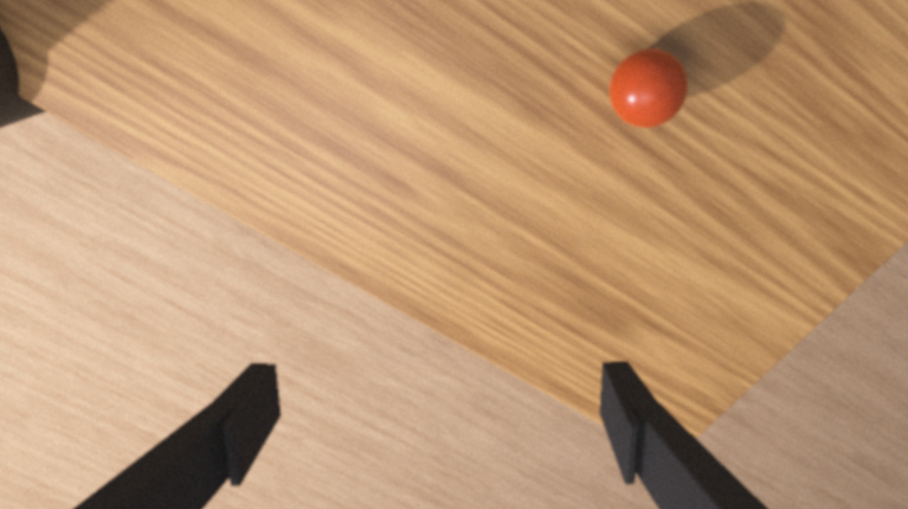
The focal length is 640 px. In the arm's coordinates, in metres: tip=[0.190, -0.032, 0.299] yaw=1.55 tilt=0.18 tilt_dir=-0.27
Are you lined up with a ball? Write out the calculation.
Ball: pixel (648, 88)
Going straight down, the gripper lands at: (479, 139)
Gap right in the image ≈ 0.085 m
Gap up in the image ≈ 0.037 m
Image right, in the arm's axes = (cos(yaw), sin(yaw)) = (cos(1.55), sin(1.55)) = (0.021, 1.000)
Image up, in the arm's axes = (-sin(yaw), cos(yaw)) = (-1.000, 0.021)
Move = gap right * image right + gap up * image up = 0.085 * (0.021, 1.000) + 0.037 * (-1.000, 0.021) = (-0.035, 0.086) m
Goal = tip + move = (0.190, -0.032) + (-0.035, 0.086) = (0.155, 0.054) m
Length of the move = sqrt((-0.035)^2 + 0.086^2) = 0.093 m
Lined up (within 0.02 m)? 0.093 >= 0.02, so no
